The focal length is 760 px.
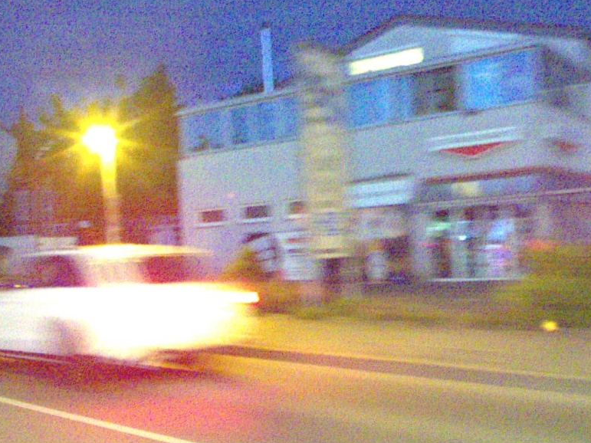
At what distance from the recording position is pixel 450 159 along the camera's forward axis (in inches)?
948

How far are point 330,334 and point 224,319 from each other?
13.5 ft

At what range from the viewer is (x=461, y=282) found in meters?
24.0

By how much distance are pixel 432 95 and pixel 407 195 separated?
7.21 meters

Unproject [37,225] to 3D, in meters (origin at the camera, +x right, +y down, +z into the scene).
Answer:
(-12.51, 0.22, 38.91)

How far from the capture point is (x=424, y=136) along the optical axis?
24689mm

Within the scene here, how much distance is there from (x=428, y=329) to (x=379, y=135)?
1477 centimetres

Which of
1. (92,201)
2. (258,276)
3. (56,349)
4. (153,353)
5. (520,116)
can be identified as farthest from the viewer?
(92,201)

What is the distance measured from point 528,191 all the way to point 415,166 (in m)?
4.12

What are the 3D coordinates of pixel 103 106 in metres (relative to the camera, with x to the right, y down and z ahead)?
(-11.36, -6.68, 47.38)

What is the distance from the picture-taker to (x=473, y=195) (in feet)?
77.0

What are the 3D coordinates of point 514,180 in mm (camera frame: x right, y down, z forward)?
(6644, -1209, 22611)

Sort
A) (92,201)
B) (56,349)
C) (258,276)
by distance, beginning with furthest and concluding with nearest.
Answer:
(92,201)
(56,349)
(258,276)

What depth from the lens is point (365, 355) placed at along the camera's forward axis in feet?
31.8

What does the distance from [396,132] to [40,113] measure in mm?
26679

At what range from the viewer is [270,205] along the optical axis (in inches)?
1126

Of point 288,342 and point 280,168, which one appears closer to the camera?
point 288,342

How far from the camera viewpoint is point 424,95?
31018mm

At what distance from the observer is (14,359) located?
9905 mm

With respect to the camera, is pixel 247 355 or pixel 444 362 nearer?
pixel 247 355

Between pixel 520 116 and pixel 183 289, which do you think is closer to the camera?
pixel 183 289

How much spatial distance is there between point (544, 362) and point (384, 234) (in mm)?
17123

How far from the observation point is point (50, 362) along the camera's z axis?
30.7 ft
